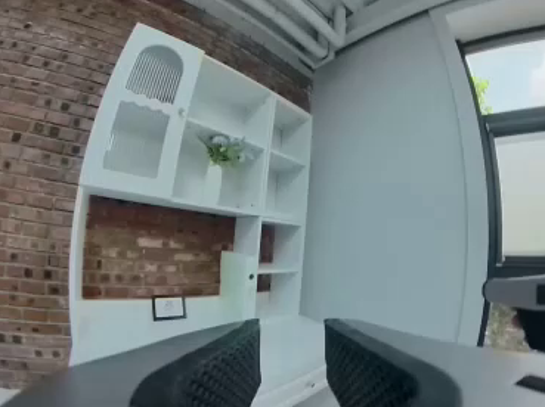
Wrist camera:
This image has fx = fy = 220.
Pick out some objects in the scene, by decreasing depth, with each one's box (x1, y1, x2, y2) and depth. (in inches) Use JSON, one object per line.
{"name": "green potted plant", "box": [201, 134, 254, 204], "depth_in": 35.0}
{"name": "white shelf cabinet", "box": [69, 25, 312, 361], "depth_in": 28.2}

